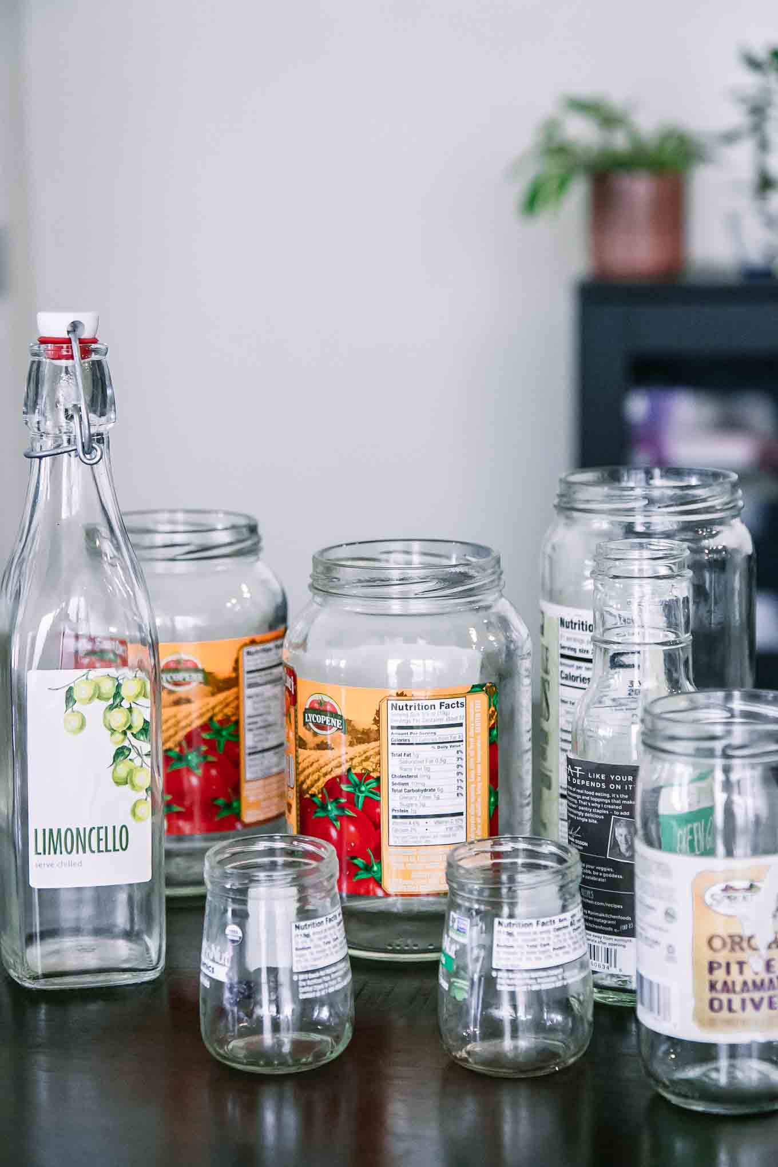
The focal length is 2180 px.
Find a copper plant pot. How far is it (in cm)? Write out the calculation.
Location: (637, 223)
Edge pixels: (635, 277), (639, 170)
Size in the image = √((639 - 635)² + (277 - 170)²) = 107 px
Actual size ≈ 14.9 cm
Depth = focal length · actual size / size in the image = 2180 · 14.9 / 107 = 303.6 cm
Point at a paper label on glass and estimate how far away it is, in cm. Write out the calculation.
Location: (559, 703)
Edge pixels: (550, 836), (566, 607)
Size in the image = √((566 - 550)² + (836 - 607)²) = 230 px
Actual size ≈ 11.1 cm
Depth = focal length · actual size / size in the image = 2180 · 11.1 / 230 = 105.2 cm
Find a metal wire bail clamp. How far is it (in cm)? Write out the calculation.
Location: (78, 411)
Edge pixels: (78, 320), (79, 459)
Size in the image = √((79 - 78)² + (459 - 320)²) = 139 px
Actual size ≈ 6.3 cm
Depth = focal length · actual size / size in the image = 2180 · 6.3 / 139 = 98.8 cm
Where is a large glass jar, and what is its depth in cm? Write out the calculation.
Location: (407, 725)
Edge pixels: (393, 956), (414, 539)
Size in the image = √((414 - 393)² + (956 - 539)²) = 418 px
Actual size ≈ 19.6 cm
Depth = focal length · actual size / size in the image = 2180 · 19.6 / 418 = 102.2 cm
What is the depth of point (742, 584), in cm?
112.1
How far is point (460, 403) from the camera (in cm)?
339.9
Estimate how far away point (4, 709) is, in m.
1.019
